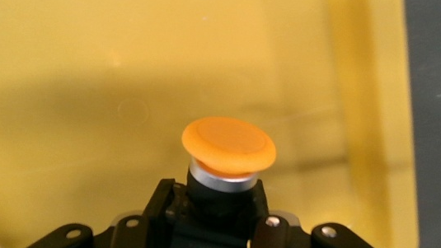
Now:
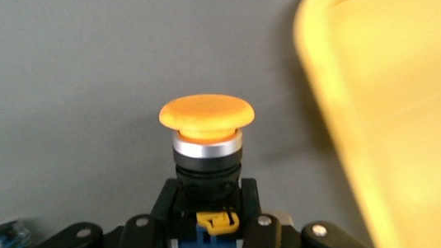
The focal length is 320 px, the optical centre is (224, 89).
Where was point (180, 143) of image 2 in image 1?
moved
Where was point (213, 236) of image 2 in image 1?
moved
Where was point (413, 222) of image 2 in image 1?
[9, 193]
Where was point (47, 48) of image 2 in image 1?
out of view
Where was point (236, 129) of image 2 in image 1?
moved
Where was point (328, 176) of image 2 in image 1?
out of view
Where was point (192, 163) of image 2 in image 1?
moved
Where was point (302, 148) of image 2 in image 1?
out of view
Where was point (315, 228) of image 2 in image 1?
on the gripper
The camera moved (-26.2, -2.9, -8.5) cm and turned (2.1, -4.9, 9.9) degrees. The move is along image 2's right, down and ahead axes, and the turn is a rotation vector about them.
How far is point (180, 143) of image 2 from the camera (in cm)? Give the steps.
Same point in image 1: it moved, so can't triangulate
Depth: about 13.1 cm
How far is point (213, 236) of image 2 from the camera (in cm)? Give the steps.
Same point in image 1: it moved, so can't triangulate
Depth: about 12.9 cm
